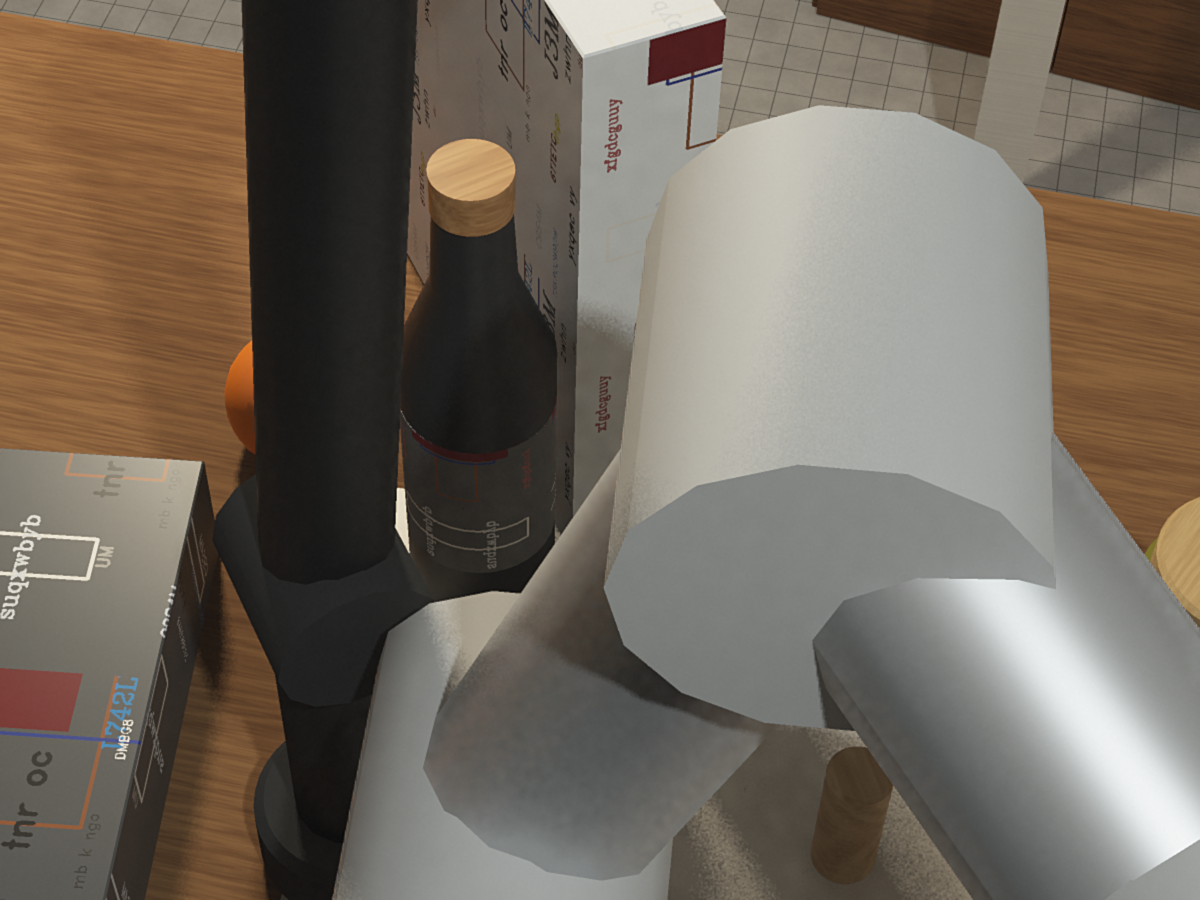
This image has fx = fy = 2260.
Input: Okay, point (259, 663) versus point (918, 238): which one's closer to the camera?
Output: point (918, 238)
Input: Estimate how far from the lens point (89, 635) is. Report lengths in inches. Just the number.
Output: 33.5
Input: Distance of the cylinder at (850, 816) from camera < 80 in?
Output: yes
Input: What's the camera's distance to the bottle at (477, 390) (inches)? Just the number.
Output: 32.0
